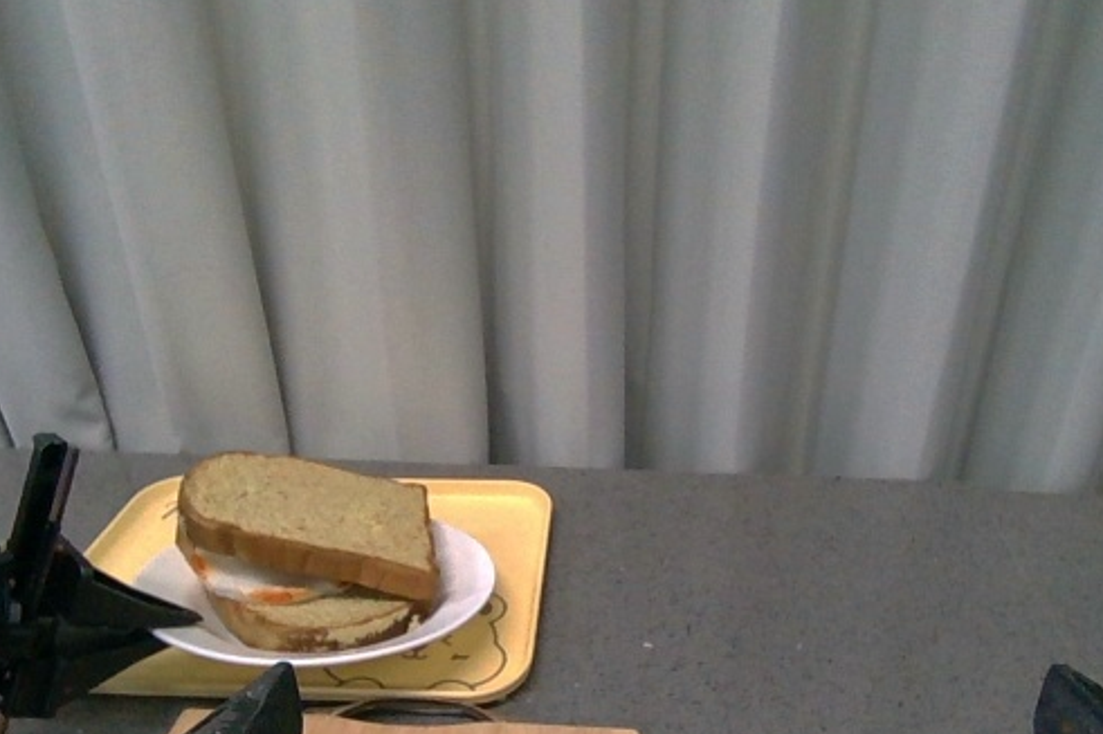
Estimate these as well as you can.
**Question:** What size is the top slice along its longest edge?
A: 55 mm
B: 230 mm
C: 89 mm
D: 143 mm
**Answer:** D

